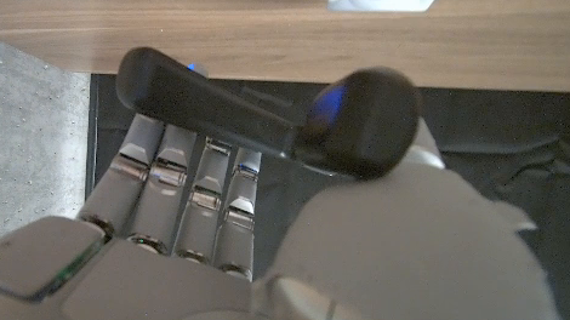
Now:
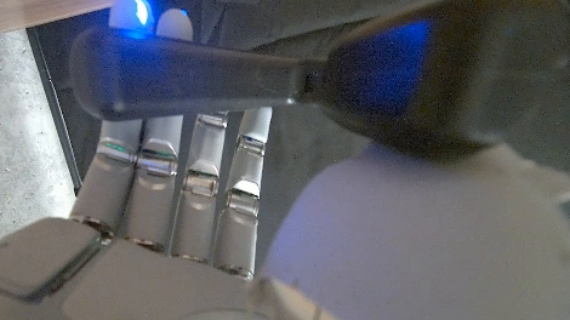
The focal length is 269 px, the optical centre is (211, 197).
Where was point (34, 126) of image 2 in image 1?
[68, 151]
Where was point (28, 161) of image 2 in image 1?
[51, 180]
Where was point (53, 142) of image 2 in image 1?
[80, 170]
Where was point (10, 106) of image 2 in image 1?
[54, 129]
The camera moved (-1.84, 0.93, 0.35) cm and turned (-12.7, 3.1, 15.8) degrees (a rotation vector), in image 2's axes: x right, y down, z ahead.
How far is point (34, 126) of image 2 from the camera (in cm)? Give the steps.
In image 1: (68, 151)
Lens distortion: small
Corrected for the turn = (68, 151) rotated by (12.7, -3.1, -15.8) degrees = (25, 132)
Disparity in x = 25 − 34 = -9 px, too small to triangulate
Depth ≈ 57.8 cm
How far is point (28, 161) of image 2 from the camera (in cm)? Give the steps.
In image 1: (51, 180)
Lens distortion: small
Corrected for the turn = (51, 180) rotated by (12.7, -3.1, -15.8) degrees = (20, 167)
Disparity in x = 20 − 28 = -8 px, too small to triangulate
Depth ≈ 57.0 cm
